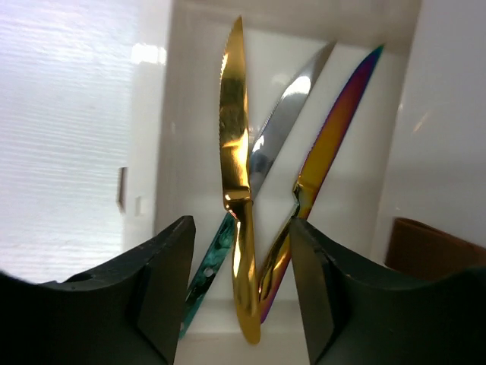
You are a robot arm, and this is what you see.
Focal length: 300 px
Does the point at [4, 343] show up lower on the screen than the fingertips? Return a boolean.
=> True
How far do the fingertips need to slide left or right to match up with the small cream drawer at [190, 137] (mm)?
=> Left by 35 mm
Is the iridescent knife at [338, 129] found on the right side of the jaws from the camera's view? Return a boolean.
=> True
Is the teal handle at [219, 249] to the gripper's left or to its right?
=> Left
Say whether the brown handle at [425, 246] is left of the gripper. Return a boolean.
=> False
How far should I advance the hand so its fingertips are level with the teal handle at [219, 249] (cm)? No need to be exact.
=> 2 cm
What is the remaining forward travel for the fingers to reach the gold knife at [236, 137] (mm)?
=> 74 mm
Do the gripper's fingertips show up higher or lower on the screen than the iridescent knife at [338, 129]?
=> Lower
